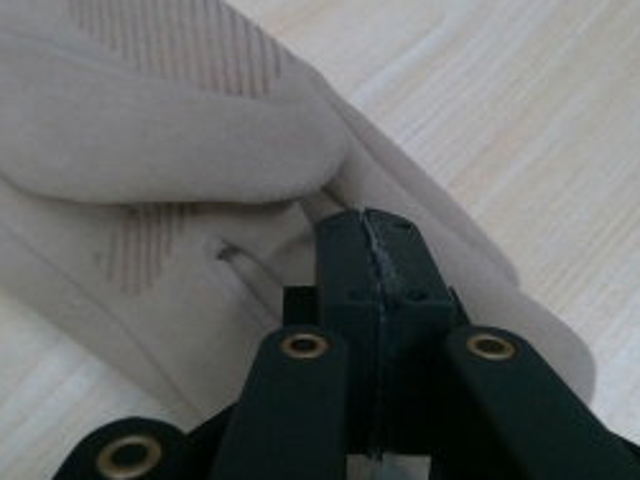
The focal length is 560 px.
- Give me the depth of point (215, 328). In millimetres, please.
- It's roughly 99 mm from the lens.
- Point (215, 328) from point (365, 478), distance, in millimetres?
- ~36 mm
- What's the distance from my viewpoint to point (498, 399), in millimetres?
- Roughly 62 mm from the viewpoint.
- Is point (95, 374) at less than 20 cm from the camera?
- Yes
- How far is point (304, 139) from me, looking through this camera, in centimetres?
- Its depth is about 11.3 cm.
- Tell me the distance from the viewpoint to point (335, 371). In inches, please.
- 2.6 in or so.
